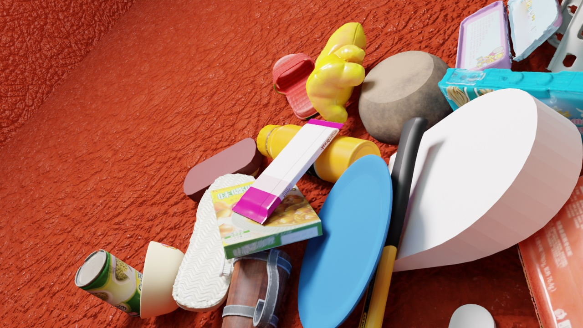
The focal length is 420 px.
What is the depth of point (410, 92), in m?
0.63
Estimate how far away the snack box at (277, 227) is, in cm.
61.0
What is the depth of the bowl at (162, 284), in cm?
66.6
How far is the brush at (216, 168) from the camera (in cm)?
81.7
